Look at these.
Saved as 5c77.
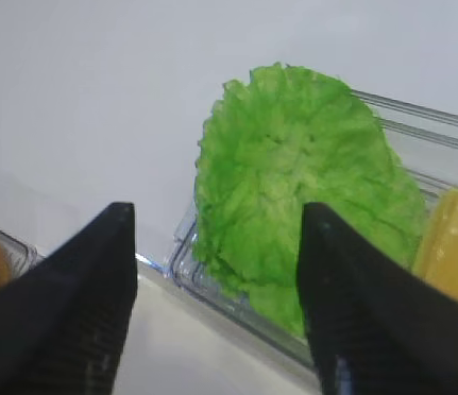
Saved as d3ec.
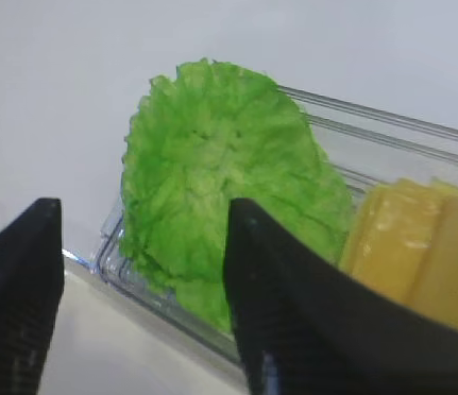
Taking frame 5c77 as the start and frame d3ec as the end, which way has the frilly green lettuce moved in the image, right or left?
Left.
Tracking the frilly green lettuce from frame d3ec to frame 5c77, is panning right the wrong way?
No.
